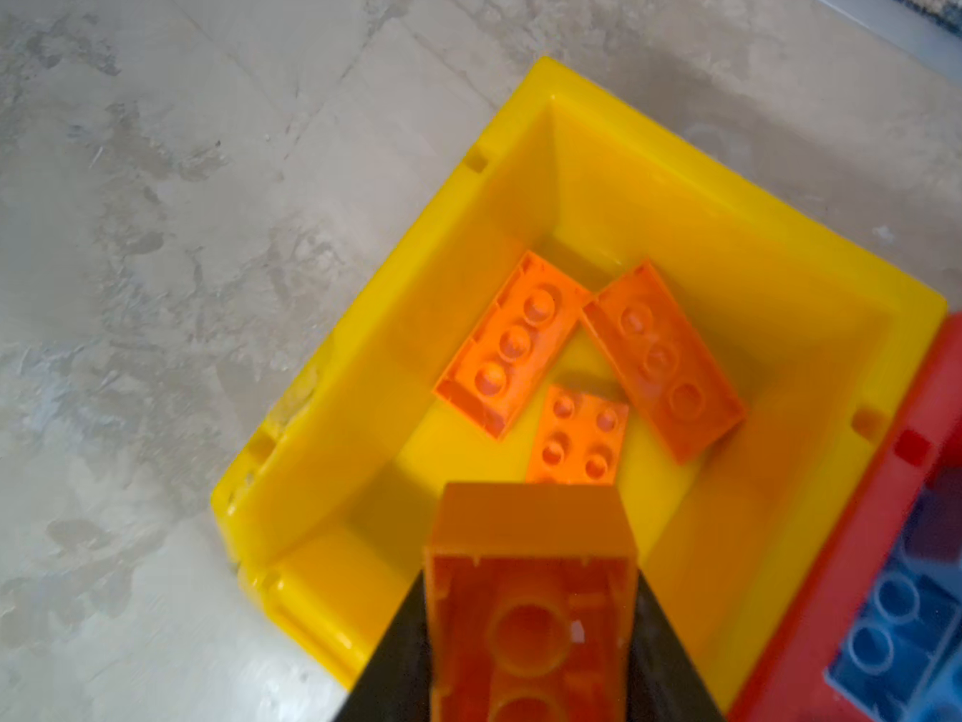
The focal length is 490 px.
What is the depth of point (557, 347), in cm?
18.4
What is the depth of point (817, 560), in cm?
10.7
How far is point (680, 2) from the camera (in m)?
0.23
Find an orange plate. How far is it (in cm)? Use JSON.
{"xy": [671, 377], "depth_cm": 17.6}
